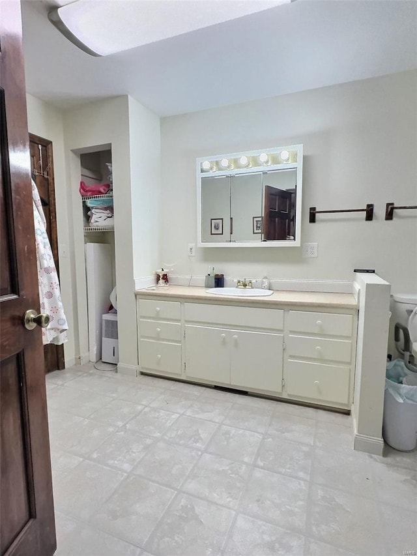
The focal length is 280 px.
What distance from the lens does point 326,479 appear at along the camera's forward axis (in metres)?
1.41

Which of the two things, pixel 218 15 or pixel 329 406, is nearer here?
pixel 218 15

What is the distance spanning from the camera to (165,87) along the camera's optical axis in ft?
7.13

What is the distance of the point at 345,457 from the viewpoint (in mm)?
1561

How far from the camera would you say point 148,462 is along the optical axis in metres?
1.52

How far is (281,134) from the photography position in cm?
235

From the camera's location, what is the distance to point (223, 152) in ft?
8.33

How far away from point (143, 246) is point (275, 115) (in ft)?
5.20

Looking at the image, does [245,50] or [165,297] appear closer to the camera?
[245,50]

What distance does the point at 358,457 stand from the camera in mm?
1562

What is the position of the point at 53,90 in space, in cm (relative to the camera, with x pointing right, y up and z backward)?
(-122, 147, -221)

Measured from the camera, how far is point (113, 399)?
2156mm

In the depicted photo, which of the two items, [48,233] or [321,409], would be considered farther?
[48,233]

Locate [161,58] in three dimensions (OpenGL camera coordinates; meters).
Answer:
(-0.30, 1.42, -1.83)

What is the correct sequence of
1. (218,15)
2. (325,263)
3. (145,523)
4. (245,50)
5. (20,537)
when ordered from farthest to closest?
(325,263)
(245,50)
(218,15)
(145,523)
(20,537)

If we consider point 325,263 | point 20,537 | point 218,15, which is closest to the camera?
point 20,537

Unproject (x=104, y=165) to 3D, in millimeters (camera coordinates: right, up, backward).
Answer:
(-1147, 1237, -3115)

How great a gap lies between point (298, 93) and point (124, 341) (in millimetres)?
2560

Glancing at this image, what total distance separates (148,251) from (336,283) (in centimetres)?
166

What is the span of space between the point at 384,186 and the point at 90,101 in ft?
8.13

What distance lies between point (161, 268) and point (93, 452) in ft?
5.39

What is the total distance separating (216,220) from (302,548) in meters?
2.17

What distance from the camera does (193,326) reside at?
2.30 m
